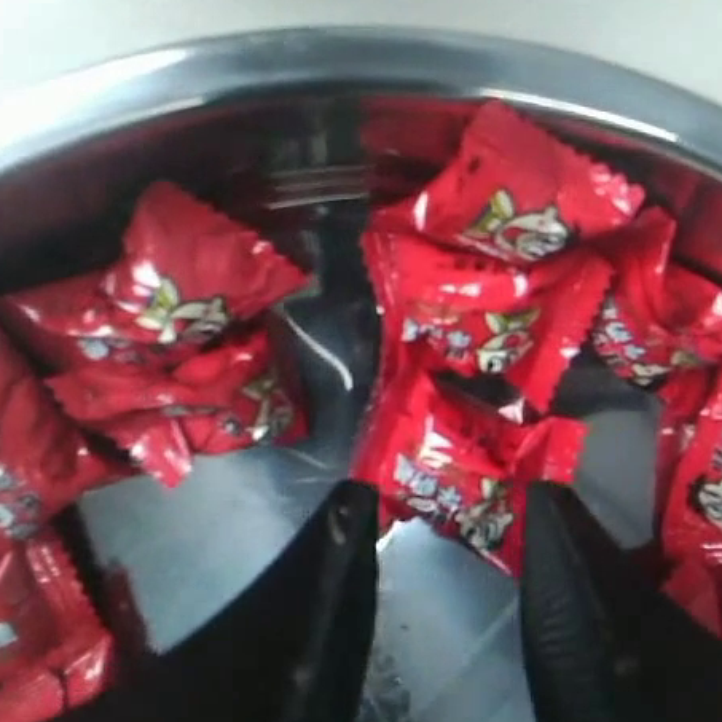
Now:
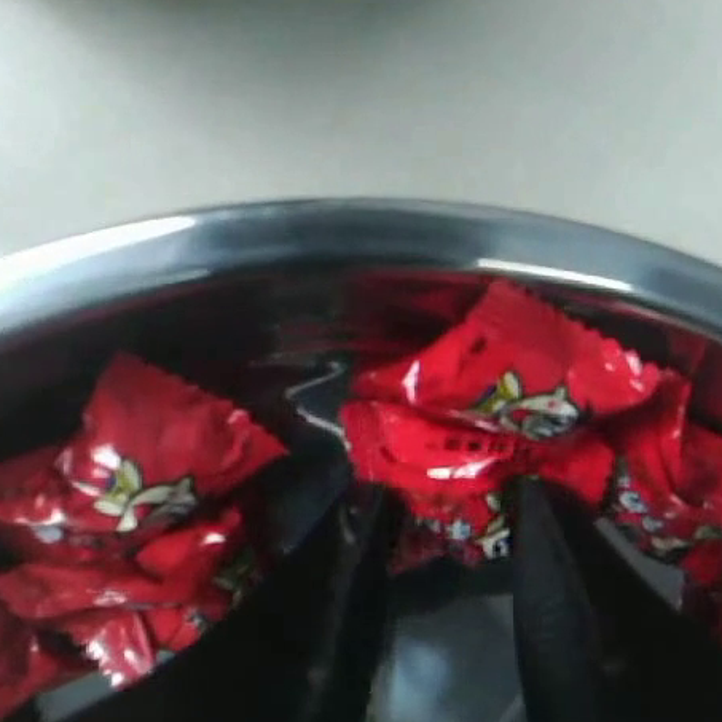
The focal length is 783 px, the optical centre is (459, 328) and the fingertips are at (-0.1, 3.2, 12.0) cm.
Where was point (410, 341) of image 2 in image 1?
[420, 178]
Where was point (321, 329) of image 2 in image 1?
[338, 168]
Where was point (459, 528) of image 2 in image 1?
[459, 338]
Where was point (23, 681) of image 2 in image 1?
[74, 479]
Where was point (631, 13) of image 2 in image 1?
out of view
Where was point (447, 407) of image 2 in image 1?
[450, 230]
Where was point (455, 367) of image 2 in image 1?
[454, 187]
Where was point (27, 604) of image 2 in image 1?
[80, 405]
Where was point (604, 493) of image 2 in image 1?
[592, 320]
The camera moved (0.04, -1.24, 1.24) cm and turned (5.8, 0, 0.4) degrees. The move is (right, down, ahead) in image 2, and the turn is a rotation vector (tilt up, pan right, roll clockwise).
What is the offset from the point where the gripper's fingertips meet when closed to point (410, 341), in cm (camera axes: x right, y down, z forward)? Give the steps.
Match in image 1: (420, 178)
Lens distortion: small
With the camera's turn undone = (420, 178) rotated by (-5.8, 0, -0.4) degrees = (420, 259)
Parallax in y = 259 - 341 = -82 px
Pixels from centre = 259 - 328 = -69 px
Depth = (focal length * move down - pixels from centre * move ahead) / parallax = (783 * (-1.24) - (-69) * 1.24) / (-82) = (-970.92 - (-85.56)) / (-82) = -885.36 / (-82) = 10.8 cm
Right of the camera = (x - centre x) * depth / focal length = (410 - 459) * 10.8 / 783 = -0.7 cm
Down from the camera = (y - centre y) * depth / focal length = (341 - 328) * 10.8 / 783 = 0.2 cm
Offset = (right, down, depth) - fingertips = (-0.7, 0.2, 10.8) - (-0.1, 3.2, 12.0) = (-0.6, -3.0, -1.2) cm
If I closed now, would that point be between the fingertips? no
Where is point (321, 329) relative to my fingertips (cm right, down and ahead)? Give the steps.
Match in image 1: (338, 168)
Lens distortion: small
With the camera's turn undone = (338, 168) rotated by (-5.8, 0, -0.4) degrees = (339, 250)
Parallax in y = 250 - 329 = -79 px
Pixels from centre = 250 - 328 = -78 px
Depth = (focal length * move down - pixels from centre * move ahead) / parallax = (783 * (-1.24) - (-78) * 1.24) / (-79) = (-970.92 - (-96.72)) / (-79) = -874.2 / (-79) = 11.1 cm
Right of the camera = (x - centre x) * depth / focal length = (321 - 459) * 11.1 / 783 = -2.0 cm
Down from the camera = (y - centre y) * depth / focal length = (329 - 328) * 11.1 / 783 = 0.0 cm
Offset = (right, down, depth) - fingertips = (-2.0, 0.0, 11.1) - (-0.1, 3.2, 12.0) = (-1.9, -3.2, -0.9) cm
If I closed now, would that point be between the fingertips? no
